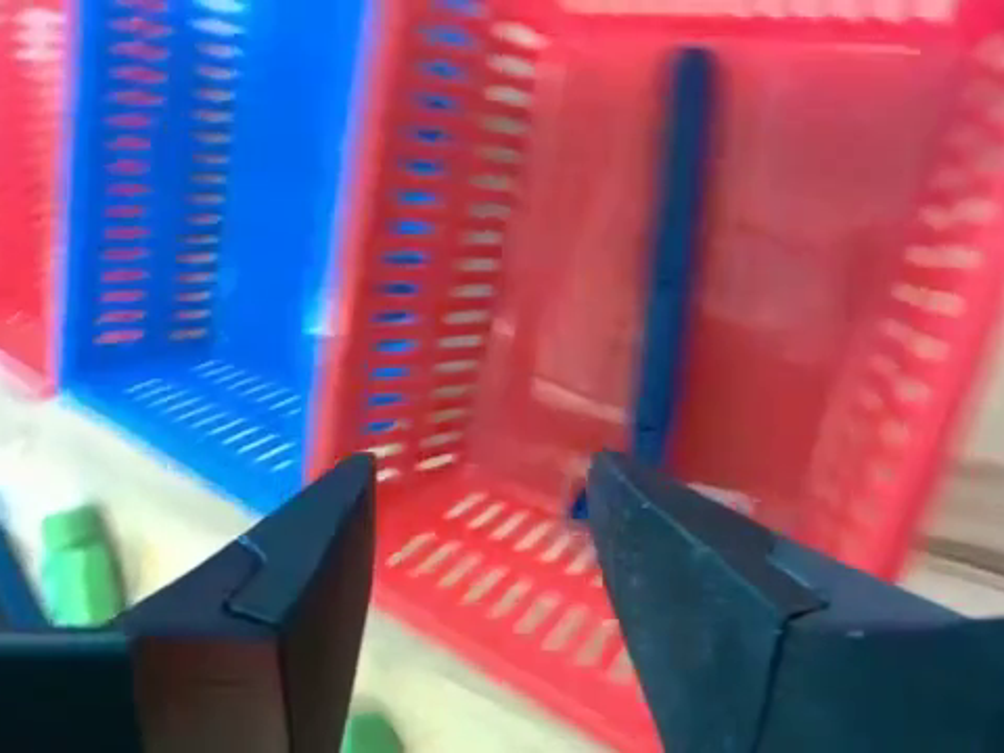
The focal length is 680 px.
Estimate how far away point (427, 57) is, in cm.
14.7
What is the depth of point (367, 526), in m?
0.10
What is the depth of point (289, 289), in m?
0.23
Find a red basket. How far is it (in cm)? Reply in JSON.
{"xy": [902, 103], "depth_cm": 13.3}
